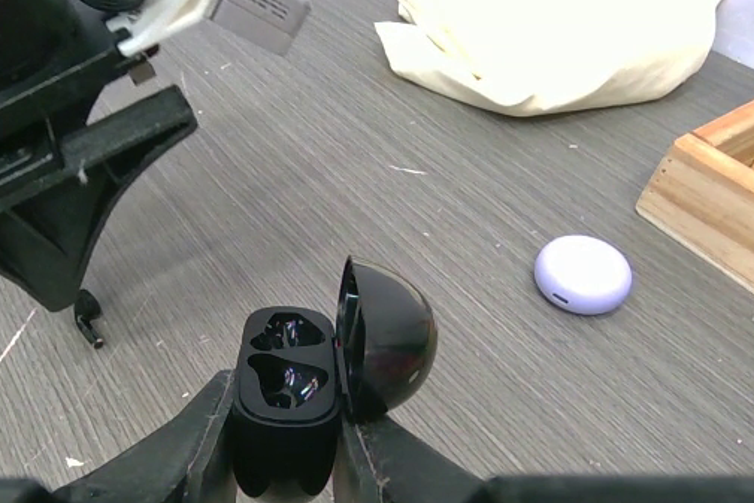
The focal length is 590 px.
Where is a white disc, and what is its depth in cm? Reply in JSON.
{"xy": [581, 273], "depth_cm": 30.5}
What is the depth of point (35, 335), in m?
0.30
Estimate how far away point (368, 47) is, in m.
0.49
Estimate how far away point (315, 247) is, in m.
0.34
